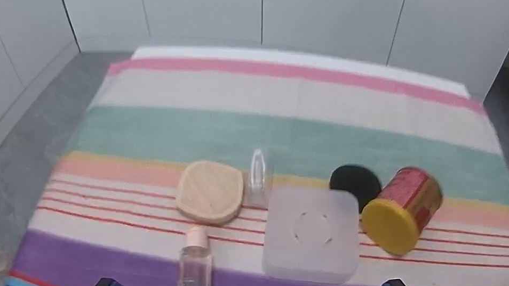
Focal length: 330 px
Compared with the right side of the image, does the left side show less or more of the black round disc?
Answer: less
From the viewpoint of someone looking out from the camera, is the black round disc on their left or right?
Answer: right
